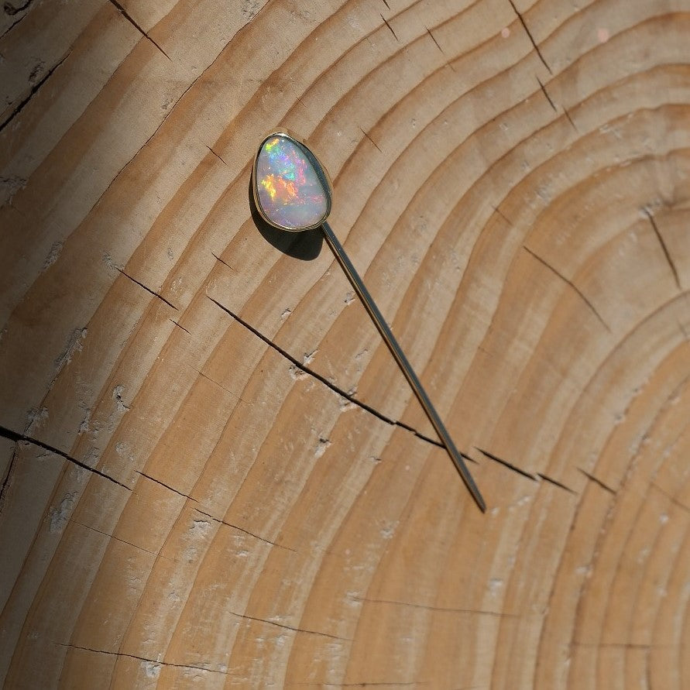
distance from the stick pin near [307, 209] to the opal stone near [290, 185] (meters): 0.005
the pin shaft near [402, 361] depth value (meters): 0.186
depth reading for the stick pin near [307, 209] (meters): 0.179
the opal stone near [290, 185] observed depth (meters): 0.176
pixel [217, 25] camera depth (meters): 0.172
